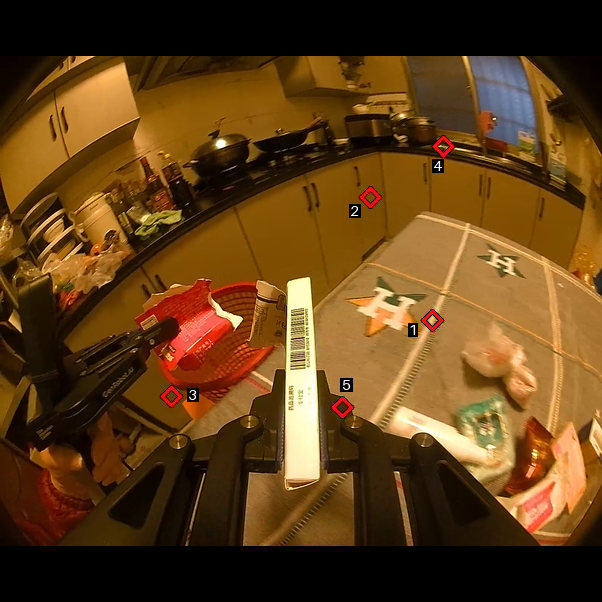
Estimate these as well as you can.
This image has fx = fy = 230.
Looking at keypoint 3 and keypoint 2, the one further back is keypoint 2.
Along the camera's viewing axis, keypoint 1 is 251 millimeters out.
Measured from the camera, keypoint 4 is 1092 millimeters away.
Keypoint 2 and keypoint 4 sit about 806 millimeters from each other.
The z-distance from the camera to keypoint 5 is 88 millimeters.
